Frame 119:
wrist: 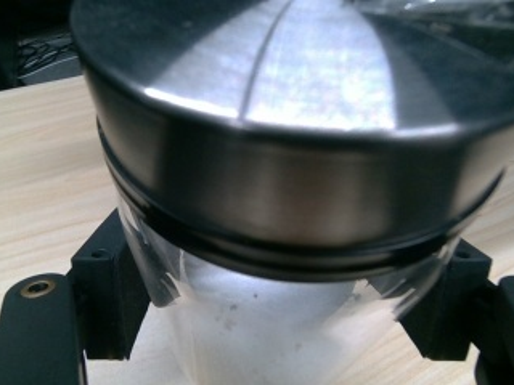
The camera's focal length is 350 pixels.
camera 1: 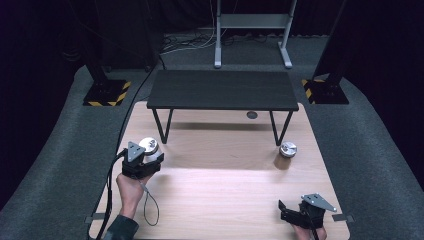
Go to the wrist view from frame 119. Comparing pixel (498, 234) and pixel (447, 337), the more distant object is pixel (498, 234).
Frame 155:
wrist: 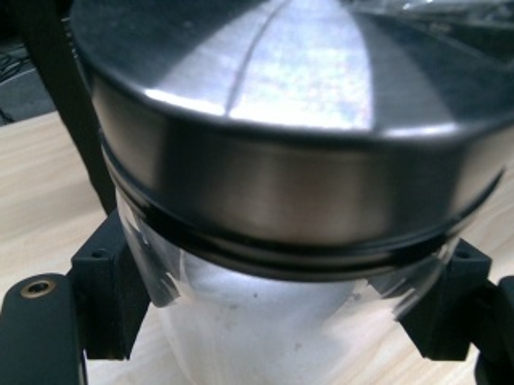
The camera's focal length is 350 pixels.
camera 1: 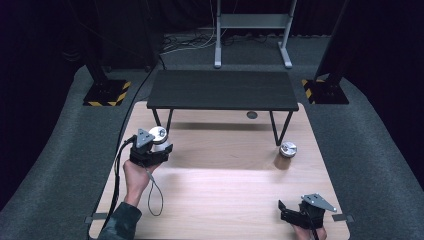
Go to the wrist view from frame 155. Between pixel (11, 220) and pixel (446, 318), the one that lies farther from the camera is pixel (11, 220).
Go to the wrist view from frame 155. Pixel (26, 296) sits 6.1 cm from the camera.
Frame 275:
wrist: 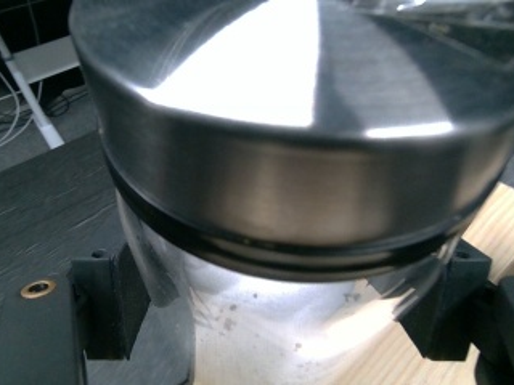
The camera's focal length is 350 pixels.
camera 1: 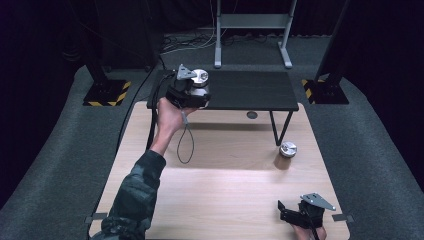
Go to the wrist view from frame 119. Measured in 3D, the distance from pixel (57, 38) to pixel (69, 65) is 28.1 cm.
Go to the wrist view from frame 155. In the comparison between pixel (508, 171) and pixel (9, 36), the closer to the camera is pixel (508, 171).
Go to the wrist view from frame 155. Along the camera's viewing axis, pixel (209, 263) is 5.9 cm out.
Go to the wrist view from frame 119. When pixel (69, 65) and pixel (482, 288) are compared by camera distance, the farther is pixel (69, 65).
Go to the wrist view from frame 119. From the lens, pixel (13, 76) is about 137.2 cm away.
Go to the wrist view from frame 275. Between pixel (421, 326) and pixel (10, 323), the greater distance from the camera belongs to pixel (421, 326).
